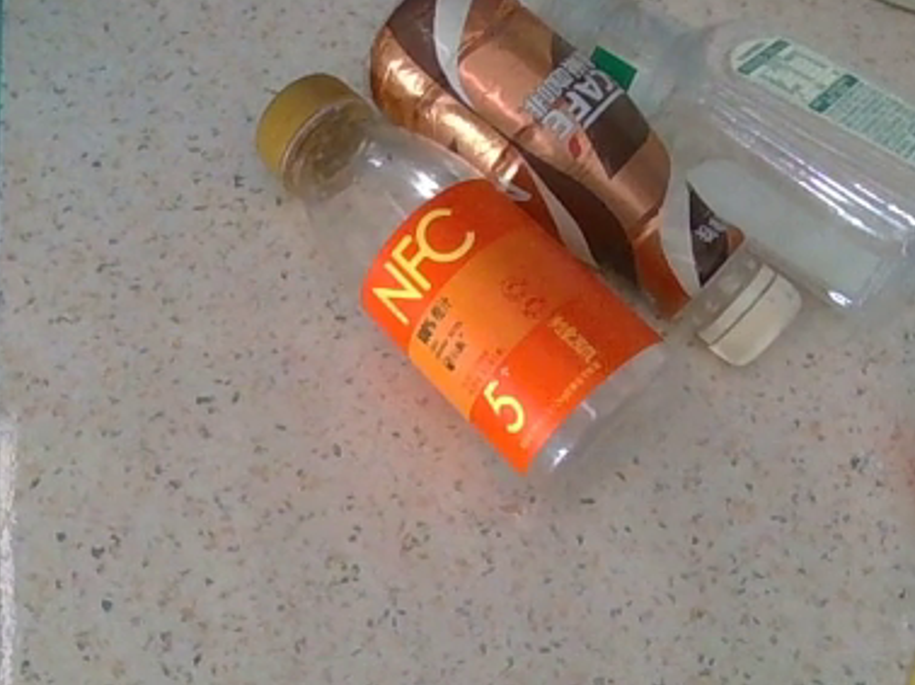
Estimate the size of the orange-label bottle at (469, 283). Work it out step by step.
Actual size ≈ 7.4 cm
Opposite edges: (406, 220), (584, 398)
Apparent size = sqrt((584 - 406)^2 + (398 - 220)^2) = 252 px
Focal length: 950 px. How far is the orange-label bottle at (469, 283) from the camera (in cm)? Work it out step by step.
Distance = focal length * actual size / apparent size = 950 * 7.4 / 252 = 27.9 cm
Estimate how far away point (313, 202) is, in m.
0.335
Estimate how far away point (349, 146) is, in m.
0.327
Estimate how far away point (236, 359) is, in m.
0.320
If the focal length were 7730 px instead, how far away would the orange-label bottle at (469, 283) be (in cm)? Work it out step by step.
Distance = focal length * actual size / apparent size = 7730 * 7.4 / 252 = 227.0 cm
